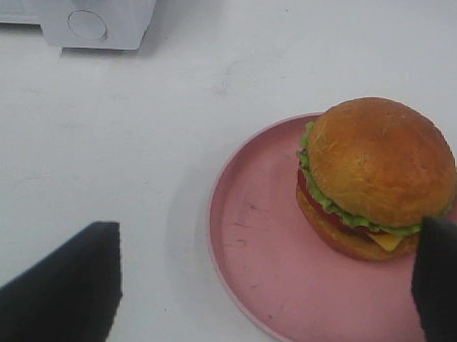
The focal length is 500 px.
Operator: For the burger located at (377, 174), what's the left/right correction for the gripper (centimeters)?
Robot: Something like 7.2 cm right.
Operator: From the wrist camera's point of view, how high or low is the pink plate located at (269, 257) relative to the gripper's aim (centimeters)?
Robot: A correction of 15.6 cm down.
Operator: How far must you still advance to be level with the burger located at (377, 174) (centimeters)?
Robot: 18.4 cm in the pointing direction.
